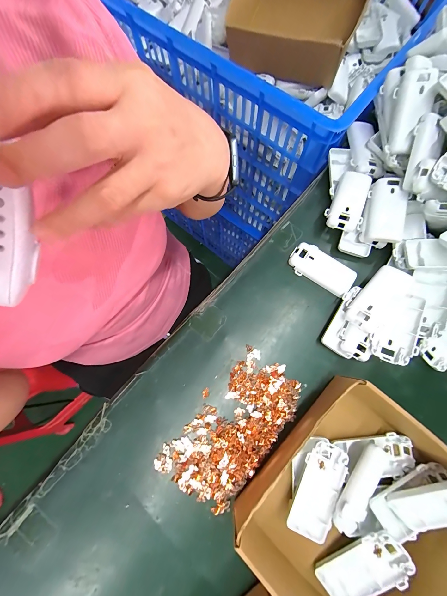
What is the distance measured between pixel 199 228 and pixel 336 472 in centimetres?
96.2

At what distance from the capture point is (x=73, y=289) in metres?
0.239

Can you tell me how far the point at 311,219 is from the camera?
0.387 m

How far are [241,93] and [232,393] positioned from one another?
0.463 metres

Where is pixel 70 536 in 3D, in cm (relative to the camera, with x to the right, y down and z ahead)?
(-18.1, 28.1, 28.6)

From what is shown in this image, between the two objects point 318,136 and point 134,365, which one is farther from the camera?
point 134,365

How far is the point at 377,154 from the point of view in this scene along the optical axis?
0.362 meters

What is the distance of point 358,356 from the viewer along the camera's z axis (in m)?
0.317

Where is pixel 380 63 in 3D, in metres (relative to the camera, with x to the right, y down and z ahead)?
(0.292, -0.437, 0.453)

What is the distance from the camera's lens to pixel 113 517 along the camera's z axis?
0.292 metres

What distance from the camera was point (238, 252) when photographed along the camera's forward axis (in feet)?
3.145

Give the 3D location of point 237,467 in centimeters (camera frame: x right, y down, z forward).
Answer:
(1.7, 20.6, 29.5)

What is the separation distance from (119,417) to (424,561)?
37.0 cm

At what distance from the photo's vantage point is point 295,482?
0.287m

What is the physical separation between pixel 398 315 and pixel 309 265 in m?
0.130

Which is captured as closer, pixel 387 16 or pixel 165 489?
pixel 165 489

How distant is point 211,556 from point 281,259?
38.0 cm

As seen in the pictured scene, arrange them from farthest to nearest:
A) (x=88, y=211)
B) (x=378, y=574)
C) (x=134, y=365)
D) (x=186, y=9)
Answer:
(x=186, y=9)
(x=134, y=365)
(x=378, y=574)
(x=88, y=211)

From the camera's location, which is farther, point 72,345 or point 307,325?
point 307,325

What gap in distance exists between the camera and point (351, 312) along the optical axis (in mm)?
320

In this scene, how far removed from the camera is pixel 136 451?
12.08 inches

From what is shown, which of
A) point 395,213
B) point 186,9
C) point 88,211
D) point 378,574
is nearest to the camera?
point 88,211

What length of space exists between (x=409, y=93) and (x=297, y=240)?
228 millimetres
